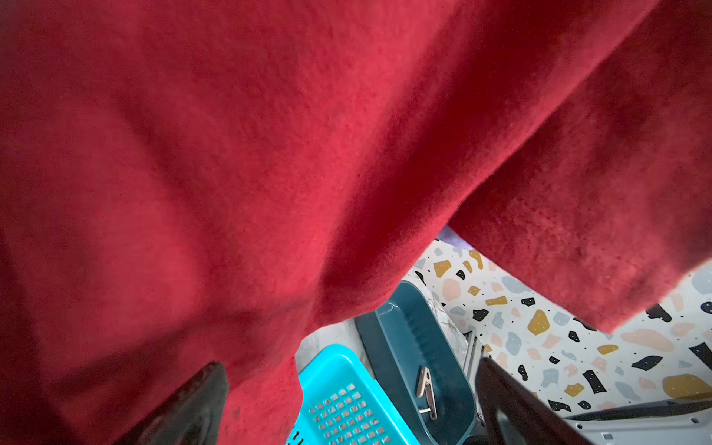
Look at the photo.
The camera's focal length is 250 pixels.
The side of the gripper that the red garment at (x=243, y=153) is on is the left.
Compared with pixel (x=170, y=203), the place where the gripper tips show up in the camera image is lower.
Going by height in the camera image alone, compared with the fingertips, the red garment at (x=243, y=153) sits higher.
